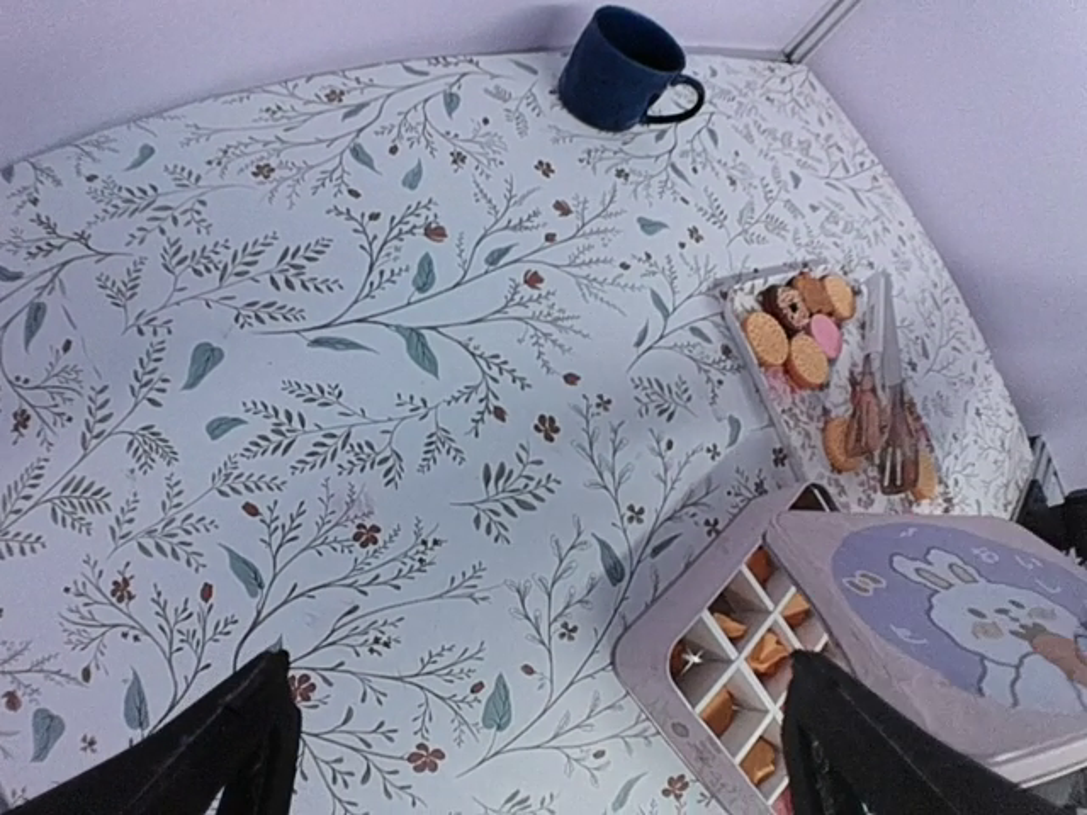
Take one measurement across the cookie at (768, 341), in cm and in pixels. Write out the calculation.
Physical span ≈ 4.6 cm
Endpoints: (755, 313), (779, 364)
Span in pixels = √((779 − 755)² + (364 − 313)²) = 56 px
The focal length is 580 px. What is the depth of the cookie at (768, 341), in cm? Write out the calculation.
Depth = focal length × physical span / span in pixels = 580 × 4.6 / 56 = 47.6 cm
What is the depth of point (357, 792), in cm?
24.4
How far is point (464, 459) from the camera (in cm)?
32.9
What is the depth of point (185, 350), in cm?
28.6
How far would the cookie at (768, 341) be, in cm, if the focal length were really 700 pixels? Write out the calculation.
Depth = focal length × physical span / span in pixels = 700 × 4.6 / 56 = 57.5 cm
